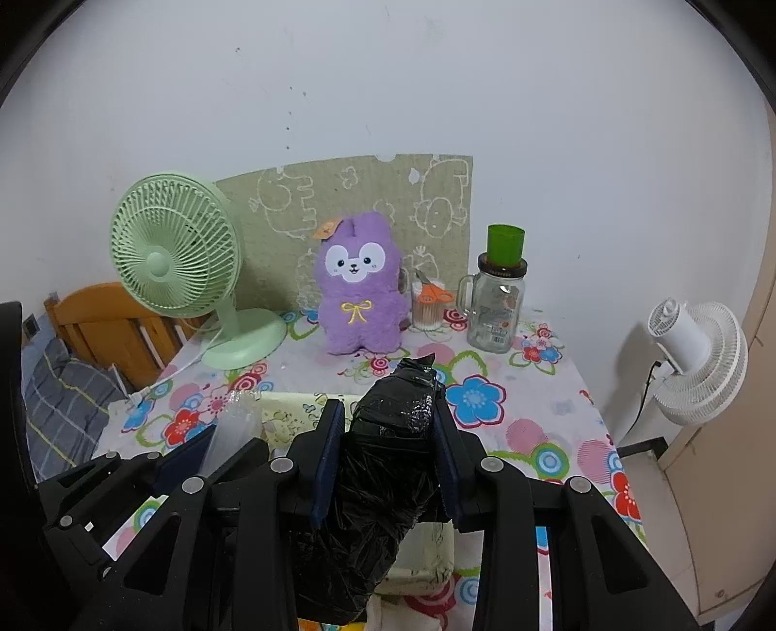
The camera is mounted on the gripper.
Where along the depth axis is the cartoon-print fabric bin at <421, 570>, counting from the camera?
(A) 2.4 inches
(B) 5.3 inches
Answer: B
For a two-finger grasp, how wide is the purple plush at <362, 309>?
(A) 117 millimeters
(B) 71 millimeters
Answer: A
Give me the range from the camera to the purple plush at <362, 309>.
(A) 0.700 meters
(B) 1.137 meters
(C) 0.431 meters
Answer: C
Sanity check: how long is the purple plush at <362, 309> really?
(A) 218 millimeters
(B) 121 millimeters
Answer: A
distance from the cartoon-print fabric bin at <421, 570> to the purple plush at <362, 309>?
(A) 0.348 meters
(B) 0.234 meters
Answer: A
